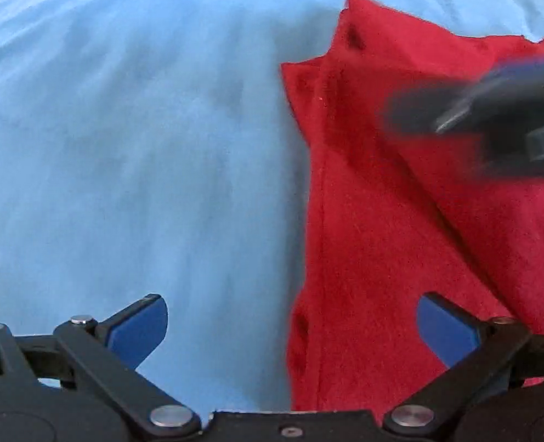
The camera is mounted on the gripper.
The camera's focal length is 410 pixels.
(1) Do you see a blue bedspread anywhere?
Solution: yes
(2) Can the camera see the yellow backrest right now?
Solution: no
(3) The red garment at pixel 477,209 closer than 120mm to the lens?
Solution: no
